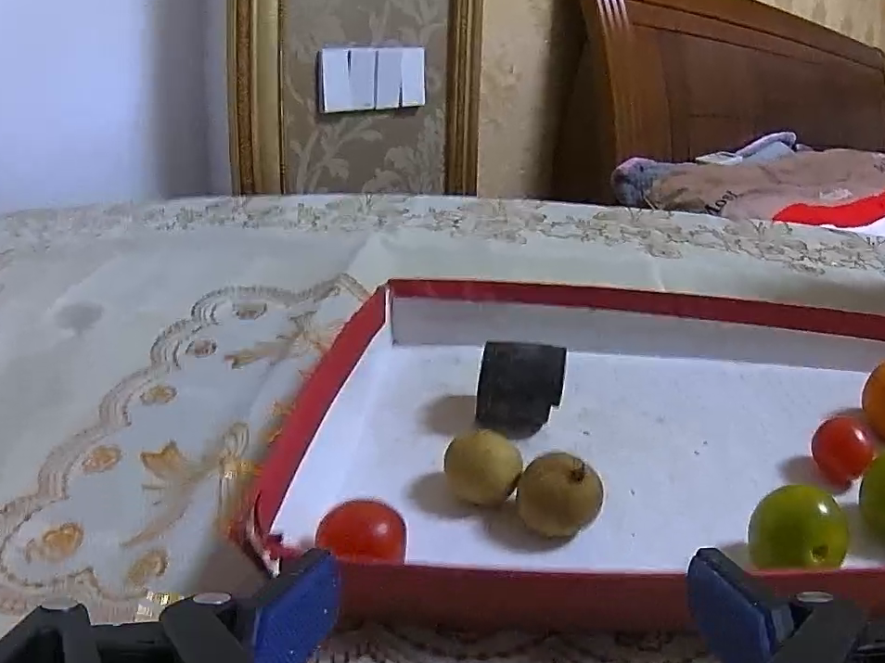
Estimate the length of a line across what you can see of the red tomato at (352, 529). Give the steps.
True span ≈ 2.6 cm
Edge pixels: (318, 528), (407, 532)
Span in the image = √((407 - 318)² + (532 - 528)²) = 89 px
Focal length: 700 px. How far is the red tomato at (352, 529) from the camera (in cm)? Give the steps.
Distance from the camera = focal length × true span / span in the image = 700 × 2.6 / 89 = 20.4 cm
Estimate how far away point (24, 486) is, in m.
0.229
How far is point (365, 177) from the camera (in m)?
0.963
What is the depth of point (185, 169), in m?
0.855
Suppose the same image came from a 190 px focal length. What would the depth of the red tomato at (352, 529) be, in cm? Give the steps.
Distance from the camera = focal length × true span / span in the image = 190 × 2.6 / 89 = 5.6 cm
